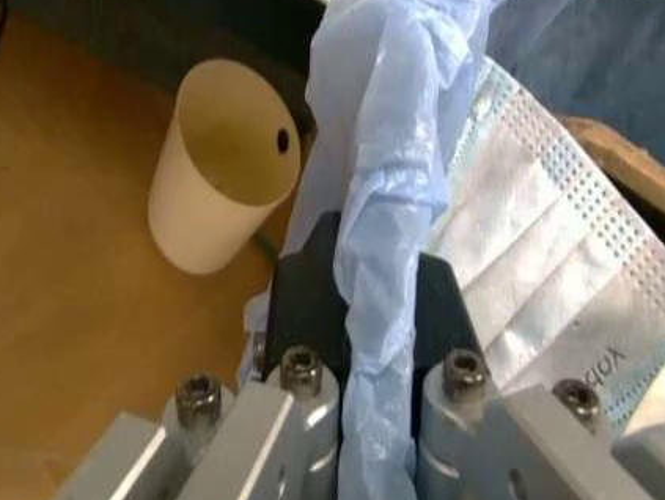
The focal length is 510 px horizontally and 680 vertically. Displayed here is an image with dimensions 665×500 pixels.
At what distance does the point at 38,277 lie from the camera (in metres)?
0.798

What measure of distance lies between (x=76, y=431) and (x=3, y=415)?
0.099 meters

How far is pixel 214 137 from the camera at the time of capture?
3.088 feet

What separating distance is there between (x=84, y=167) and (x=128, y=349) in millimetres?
267

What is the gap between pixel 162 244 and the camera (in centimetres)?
90.5

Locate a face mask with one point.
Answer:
[552,291]

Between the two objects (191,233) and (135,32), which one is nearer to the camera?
(191,233)

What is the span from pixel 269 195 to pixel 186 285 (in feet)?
0.664

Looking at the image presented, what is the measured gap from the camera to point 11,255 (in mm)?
785

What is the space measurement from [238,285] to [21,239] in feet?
1.248

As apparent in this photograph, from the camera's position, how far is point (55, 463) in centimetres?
72.4

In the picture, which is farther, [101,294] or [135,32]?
[135,32]

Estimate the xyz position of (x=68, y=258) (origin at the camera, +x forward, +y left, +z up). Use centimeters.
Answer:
(83.3, 44.2, -1.1)

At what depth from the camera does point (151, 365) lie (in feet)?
2.797

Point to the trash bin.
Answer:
(568, 8)

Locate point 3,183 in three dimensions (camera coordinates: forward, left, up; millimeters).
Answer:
(813, 541, 82)

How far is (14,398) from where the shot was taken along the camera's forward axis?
72.5 centimetres

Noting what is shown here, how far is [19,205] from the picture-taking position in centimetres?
81.7
